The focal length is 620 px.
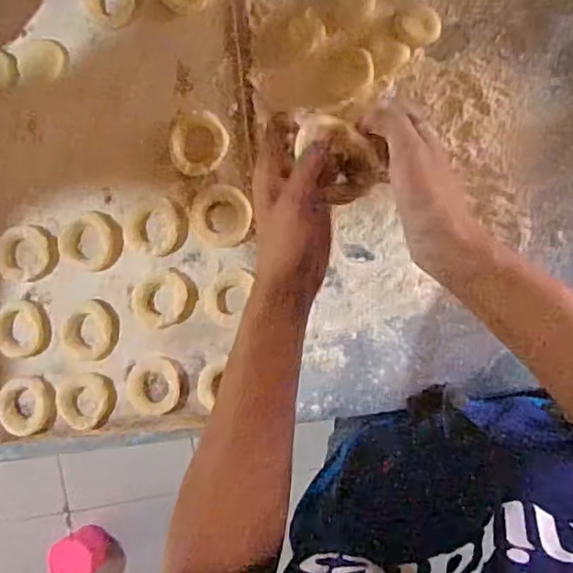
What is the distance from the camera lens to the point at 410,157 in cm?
44.4

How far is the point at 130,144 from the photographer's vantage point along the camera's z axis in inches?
27.57

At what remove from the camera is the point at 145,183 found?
0.698 meters

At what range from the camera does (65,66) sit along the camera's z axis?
713 millimetres

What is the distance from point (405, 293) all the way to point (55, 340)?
0.409 m

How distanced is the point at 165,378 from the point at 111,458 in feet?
4.279

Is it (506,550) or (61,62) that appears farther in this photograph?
(61,62)

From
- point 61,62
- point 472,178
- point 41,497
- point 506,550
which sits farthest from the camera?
point 41,497

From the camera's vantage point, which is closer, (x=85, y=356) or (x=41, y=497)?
(x=85, y=356)

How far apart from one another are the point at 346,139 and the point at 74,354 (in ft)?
1.401

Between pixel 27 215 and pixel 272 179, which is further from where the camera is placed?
pixel 27 215

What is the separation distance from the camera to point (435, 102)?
646mm

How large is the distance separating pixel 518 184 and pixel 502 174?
1.9cm

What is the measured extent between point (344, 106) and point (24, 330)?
0.453 meters

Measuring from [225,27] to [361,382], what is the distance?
421 mm

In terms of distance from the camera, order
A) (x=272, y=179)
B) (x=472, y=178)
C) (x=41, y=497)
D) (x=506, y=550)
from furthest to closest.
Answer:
1. (x=41, y=497)
2. (x=472, y=178)
3. (x=272, y=179)
4. (x=506, y=550)

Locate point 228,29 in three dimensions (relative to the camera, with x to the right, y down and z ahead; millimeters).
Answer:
(-66, -288, 681)

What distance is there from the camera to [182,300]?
26.94 inches

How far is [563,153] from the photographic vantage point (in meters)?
0.635

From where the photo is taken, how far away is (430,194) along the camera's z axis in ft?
1.463

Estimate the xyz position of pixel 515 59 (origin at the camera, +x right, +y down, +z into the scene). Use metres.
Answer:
(0.241, -0.239, 0.640)

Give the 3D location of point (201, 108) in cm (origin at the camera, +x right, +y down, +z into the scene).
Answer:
(-9.5, -19.8, 67.8)

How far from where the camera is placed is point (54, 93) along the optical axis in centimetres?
71.4
